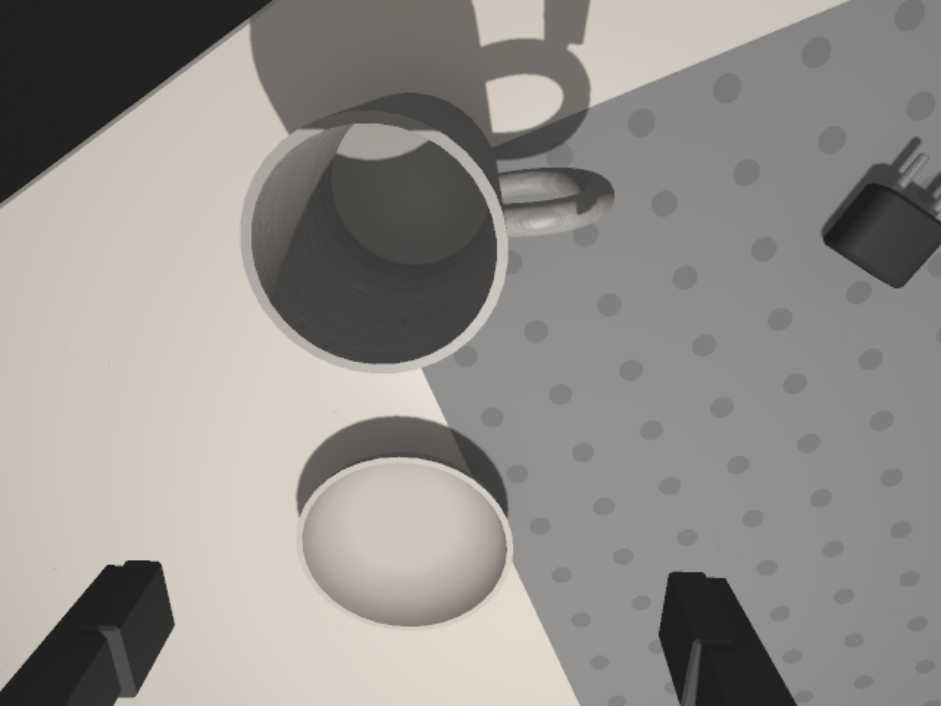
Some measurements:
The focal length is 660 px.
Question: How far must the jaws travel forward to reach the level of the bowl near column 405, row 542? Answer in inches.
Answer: About 7.6 inches.

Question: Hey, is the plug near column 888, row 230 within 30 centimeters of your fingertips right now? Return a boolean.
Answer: True

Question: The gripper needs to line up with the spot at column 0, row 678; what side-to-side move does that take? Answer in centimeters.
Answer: 27.8 centimeters to the left.

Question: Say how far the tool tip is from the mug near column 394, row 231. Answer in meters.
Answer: About 0.196 meters.

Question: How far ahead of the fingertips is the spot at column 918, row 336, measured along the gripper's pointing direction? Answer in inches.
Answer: About 7.8 inches.

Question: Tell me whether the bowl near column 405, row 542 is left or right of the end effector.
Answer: Left.

